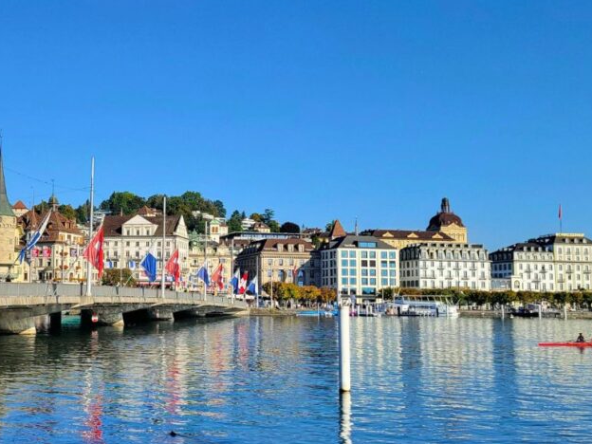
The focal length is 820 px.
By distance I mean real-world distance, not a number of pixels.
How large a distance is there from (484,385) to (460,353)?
75.3 ft

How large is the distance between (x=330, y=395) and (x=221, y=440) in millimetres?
11663

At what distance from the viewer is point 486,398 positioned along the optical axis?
36120 millimetres

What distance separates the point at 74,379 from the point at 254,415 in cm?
1467

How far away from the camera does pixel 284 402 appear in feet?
110

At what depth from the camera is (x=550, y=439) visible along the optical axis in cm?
2631

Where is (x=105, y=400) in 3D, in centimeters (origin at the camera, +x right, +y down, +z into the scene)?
(-782, 736, 3305)

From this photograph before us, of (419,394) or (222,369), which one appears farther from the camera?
(222,369)

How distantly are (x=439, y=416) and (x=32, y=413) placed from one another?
1500 centimetres

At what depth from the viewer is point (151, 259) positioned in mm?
75791

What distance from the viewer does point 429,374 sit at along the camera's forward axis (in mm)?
46654

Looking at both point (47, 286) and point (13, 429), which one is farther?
point (47, 286)

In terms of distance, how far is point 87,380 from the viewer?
40136 mm

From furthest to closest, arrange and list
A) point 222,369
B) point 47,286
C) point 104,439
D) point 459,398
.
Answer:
point 47,286 > point 222,369 > point 459,398 > point 104,439

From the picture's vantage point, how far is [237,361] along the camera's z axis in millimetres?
52940

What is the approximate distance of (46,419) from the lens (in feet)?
91.8

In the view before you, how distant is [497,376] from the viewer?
46.4 metres

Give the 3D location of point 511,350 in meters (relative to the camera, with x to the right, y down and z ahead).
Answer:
(17.56, 10.51, 67.94)

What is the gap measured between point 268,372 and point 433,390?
436 inches

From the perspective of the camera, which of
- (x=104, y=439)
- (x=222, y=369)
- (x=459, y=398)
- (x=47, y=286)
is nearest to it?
(x=104, y=439)

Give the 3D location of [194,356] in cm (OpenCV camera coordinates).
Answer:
(-717, 944, 5690)

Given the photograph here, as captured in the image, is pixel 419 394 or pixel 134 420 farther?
pixel 419 394

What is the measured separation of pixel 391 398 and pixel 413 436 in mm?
8971
